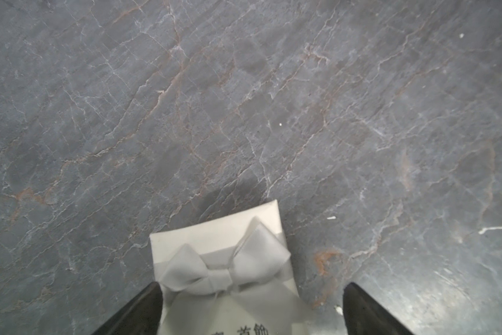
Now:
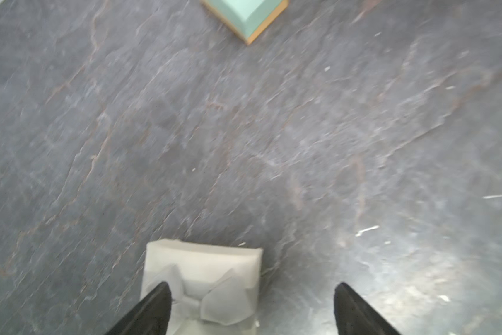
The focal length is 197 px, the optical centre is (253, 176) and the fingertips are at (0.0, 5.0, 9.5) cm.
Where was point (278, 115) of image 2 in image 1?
[394, 79]
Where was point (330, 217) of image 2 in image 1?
[447, 206]
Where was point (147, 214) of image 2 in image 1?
[218, 165]
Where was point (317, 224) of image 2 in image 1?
[429, 211]
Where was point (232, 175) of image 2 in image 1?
[328, 139]
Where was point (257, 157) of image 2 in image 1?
[361, 123]
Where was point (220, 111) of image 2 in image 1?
[321, 64]
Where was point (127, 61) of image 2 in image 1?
out of view
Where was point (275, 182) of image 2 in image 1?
[381, 155]
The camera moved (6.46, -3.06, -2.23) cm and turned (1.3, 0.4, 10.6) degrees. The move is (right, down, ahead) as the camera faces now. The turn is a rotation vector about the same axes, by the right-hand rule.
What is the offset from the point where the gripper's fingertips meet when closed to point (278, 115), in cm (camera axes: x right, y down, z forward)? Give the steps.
Match in image 1: (394, 79)
Lens distortion: small
Corrected for the turn = (394, 79) rotated by (-1.3, -0.4, -10.6) degrees = (371, 61)
Shift in x = 371 - 278 = 93 px
Pixels from centre = 371 - 253 = 118 px
Depth = (focal length * move right - pixels from centre * move ahead) / shift = (197 * 6.46 - 118 * (-2.23)) / 93 = (1272.62 - (-263.14)) / 93 = 1535.76 / 93 = 16.5 cm
Right of the camera ~ 2.1 cm
Down from the camera ~ -4.8 cm
Offset = (right, down, depth) - fingertips = (2.1, -4.8, 16.5) - (0.0, 5.0, 9.5) = (2.1, -9.8, 7.0) cm
Would the fingertips close on that exact spot? no
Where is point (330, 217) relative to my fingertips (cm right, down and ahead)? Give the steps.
Match in image 1: (447, 206)
Lens distortion: small
Corrected for the turn = (447, 206) rotated by (-1.3, -0.4, -10.6) degrees = (447, 174)
Shift in x = 447 - 330 = 117 px
Pixels from centre = 447 - 253 = 194 px
Depth = (focal length * move right - pixels from centre * move ahead) / shift = (197 * 6.46 - 194 * (-2.23)) / 117 = (1272.62 - (-432.62)) / 117 = 1705.24 / 117 = 14.6 cm
Right of the camera ~ 5.6 cm
Down from the camera ~ 2.8 cm
Offset = (right, down, depth) - fingertips = (5.6, 2.8, 14.6) - (0.0, 5.0, 9.5) = (5.6, -2.2, 5.1) cm
Would the fingertips close on that exact spot? no
